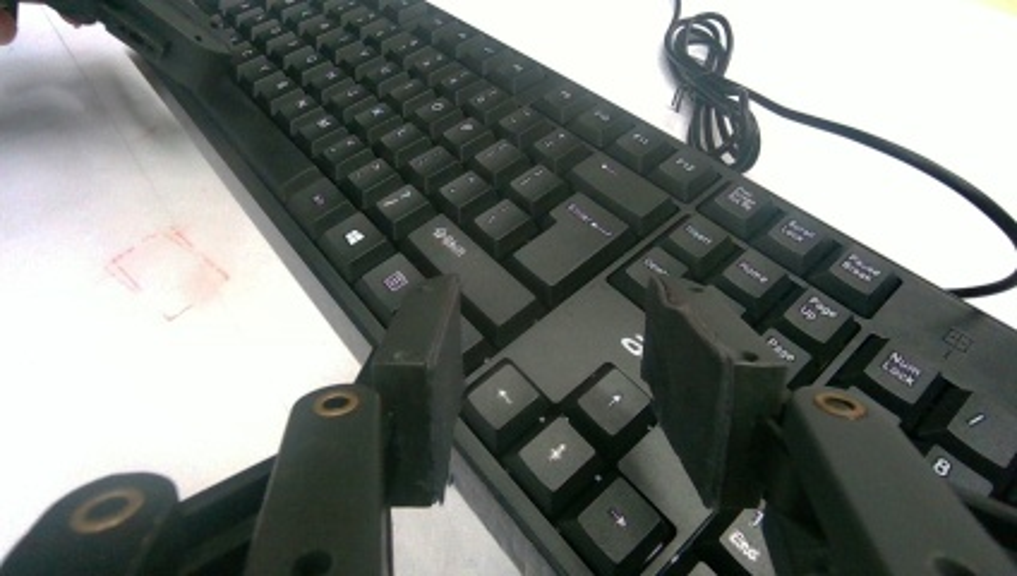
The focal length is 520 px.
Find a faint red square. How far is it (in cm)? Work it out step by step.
Location: (166, 272)
Edges: (140, 300), (193, 248)
Apparent size = sqrt((193 - 140)^2 + (300 - 248)^2) = 74 px
Actual size: about 2.5 cm
Depth = focal length * actual size / apparent size = 520 * 2.5 / 74 = 17.6 cm
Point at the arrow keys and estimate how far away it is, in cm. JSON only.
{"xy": [564, 433], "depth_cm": 12.2}
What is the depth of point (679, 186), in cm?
16.8
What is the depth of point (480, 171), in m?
0.179
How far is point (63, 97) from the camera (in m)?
0.257
